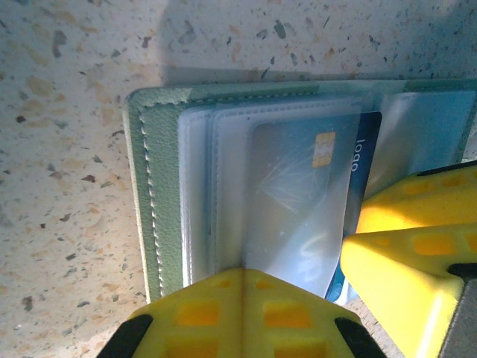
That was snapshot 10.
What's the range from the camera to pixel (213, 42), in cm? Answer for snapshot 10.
7.2cm.

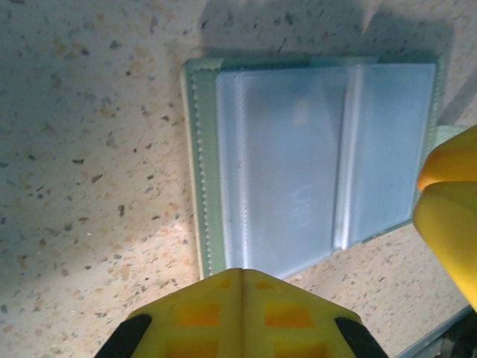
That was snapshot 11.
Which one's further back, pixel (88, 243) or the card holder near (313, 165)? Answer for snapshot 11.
The card holder near (313, 165).

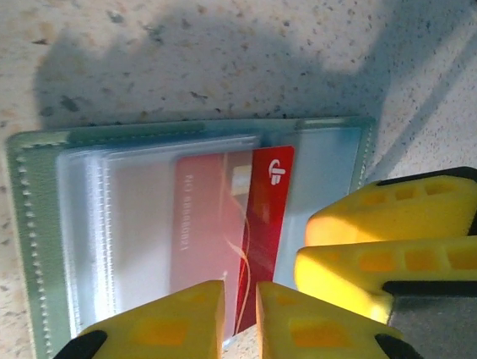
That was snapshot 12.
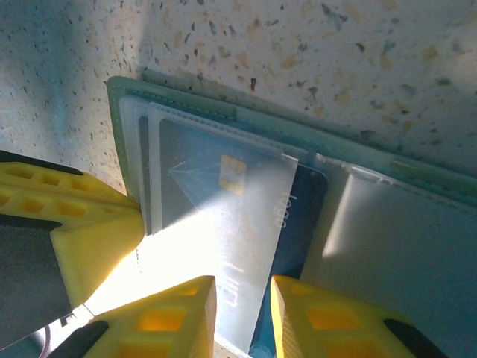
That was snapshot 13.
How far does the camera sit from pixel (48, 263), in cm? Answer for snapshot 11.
9.4cm.

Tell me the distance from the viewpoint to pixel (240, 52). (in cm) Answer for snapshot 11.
10.8cm.

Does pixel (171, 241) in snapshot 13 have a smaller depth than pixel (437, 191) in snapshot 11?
No.

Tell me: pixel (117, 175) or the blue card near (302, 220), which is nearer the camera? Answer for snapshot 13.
The blue card near (302, 220).

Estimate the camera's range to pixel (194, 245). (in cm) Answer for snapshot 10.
8.2cm.

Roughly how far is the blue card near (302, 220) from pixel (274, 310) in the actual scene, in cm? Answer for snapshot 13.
3.1cm.

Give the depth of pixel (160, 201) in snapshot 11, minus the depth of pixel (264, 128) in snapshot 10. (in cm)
3.1cm.

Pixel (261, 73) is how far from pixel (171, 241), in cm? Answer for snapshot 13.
7.7cm.

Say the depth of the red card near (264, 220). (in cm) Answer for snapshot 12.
13.6cm.

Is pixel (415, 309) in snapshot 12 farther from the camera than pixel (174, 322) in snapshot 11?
Yes.

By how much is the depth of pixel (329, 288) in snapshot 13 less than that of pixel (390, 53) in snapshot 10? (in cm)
2.1cm.

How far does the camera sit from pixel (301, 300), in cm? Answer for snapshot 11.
7.0cm.

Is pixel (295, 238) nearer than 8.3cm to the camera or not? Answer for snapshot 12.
No.

